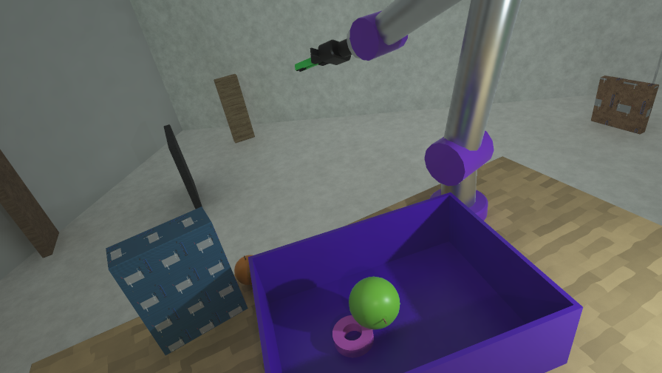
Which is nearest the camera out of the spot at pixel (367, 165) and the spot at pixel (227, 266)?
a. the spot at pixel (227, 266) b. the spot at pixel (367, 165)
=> a.
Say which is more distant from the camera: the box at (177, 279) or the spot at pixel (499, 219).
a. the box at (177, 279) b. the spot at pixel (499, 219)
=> b.
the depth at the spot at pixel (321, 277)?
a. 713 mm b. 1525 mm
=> a.
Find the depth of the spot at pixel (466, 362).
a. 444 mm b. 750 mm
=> a.
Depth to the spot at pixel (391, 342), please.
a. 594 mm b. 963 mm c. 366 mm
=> a.
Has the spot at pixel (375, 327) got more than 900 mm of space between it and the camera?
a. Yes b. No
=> b.
